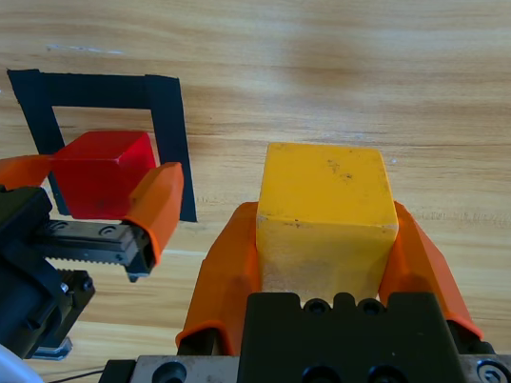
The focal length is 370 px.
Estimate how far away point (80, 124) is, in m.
0.231
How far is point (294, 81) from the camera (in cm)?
21.0
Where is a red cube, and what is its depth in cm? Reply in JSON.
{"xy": [104, 164], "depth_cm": 19.6}
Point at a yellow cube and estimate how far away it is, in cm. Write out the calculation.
Position in the image: (327, 228)
Edge pixels: (257, 219), (397, 227)
Apparent size = sqrt((397 - 257)^2 + (227 - 219)^2) = 140 px
Physical size ≈ 4.2 cm
Depth = focal length * physical size / apparent size = 370 * 4.2 / 140 = 11.1 cm
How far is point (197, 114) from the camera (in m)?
0.224
